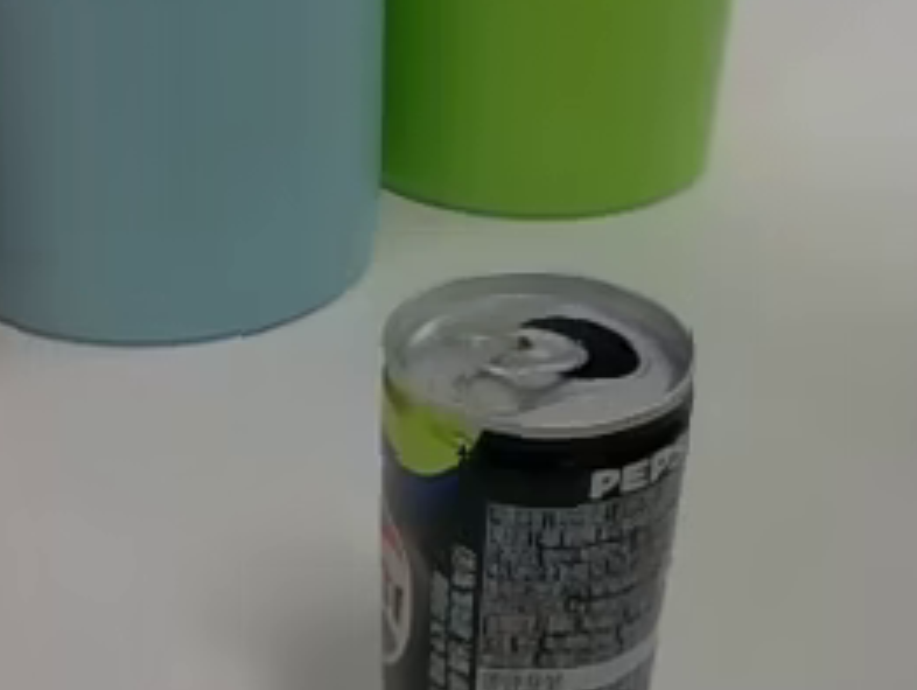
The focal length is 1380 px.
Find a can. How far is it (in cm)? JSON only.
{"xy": [530, 506], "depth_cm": 21.8}
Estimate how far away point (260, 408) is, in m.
0.407
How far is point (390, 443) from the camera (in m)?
0.233
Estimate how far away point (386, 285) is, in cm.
47.0
